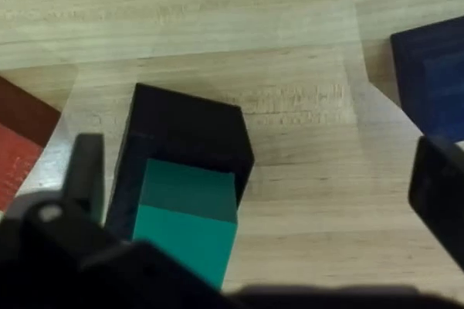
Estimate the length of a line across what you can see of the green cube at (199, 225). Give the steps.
Actual span ≈ 4.3 cm
Opposite edges: (138, 214), (235, 232)
Span in the image = √((235 − 138)² + (232 − 214)²) = 99 px
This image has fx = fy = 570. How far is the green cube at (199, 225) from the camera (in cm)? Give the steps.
Distance from the camera = focal length × actual span ÷ span in the image = 570 × 4.3 ÷ 99 = 24.8 cm
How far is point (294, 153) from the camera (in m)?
0.357
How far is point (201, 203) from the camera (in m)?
0.256
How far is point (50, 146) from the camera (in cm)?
36.8
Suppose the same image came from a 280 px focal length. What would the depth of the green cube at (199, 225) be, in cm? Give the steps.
Distance from the camera = focal length × actual span ÷ span in the image = 280 × 4.3 ÷ 99 = 12.2 cm
